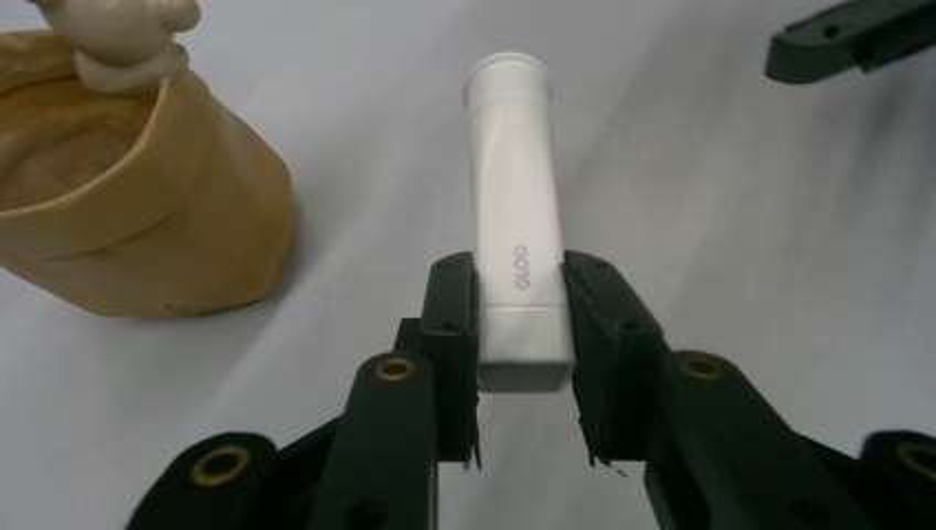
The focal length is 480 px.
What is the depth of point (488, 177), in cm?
9.4
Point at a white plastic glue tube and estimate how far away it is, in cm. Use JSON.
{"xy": [524, 330], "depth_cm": 8.0}
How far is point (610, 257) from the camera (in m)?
0.185
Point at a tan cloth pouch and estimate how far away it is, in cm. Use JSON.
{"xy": [146, 210], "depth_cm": 12.3}
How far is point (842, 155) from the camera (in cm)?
20.2
